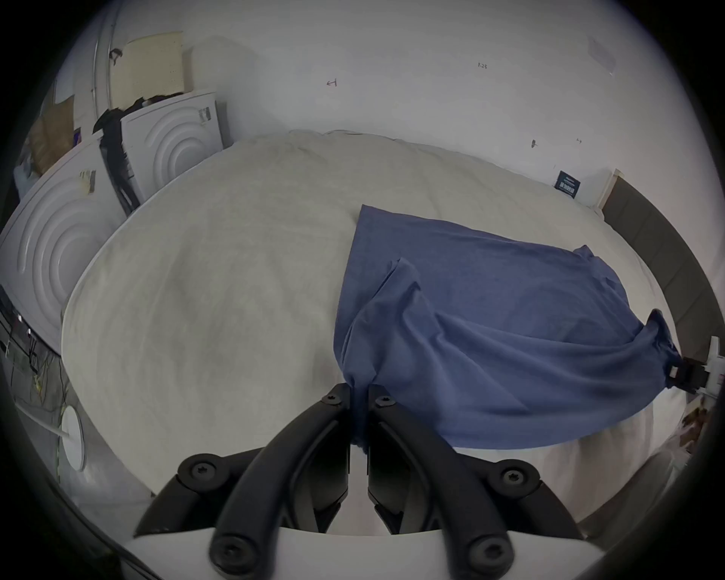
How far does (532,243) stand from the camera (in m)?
0.30

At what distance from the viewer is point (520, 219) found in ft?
1.25

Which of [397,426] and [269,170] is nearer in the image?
[397,426]

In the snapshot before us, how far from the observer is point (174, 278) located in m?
0.22

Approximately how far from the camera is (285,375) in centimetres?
16.9

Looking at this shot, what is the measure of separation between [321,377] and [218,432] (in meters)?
0.11

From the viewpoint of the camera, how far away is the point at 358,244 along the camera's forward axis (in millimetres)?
270

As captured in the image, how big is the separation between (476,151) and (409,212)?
834mm

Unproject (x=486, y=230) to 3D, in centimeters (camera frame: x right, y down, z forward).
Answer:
(21.6, -10.6, 32.8)

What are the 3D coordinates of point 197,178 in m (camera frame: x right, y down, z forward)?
(-0.480, -0.326, 0.445)

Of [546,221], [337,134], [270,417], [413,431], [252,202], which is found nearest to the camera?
[413,431]

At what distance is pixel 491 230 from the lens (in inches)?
12.97

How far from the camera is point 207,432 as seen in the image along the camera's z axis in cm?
12.6

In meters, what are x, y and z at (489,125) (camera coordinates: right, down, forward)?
(0.574, -0.755, 0.673)

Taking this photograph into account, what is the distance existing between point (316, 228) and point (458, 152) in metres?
0.93

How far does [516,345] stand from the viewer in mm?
182

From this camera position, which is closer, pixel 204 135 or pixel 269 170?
pixel 269 170

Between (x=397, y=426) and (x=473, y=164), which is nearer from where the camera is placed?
(x=397, y=426)

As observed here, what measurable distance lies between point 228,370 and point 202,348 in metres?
0.04

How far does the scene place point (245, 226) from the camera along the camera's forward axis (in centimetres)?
29.2

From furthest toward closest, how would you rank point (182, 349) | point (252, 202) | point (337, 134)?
point (337, 134) > point (252, 202) > point (182, 349)

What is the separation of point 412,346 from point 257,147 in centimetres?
84.4

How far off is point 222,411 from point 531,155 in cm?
135.0
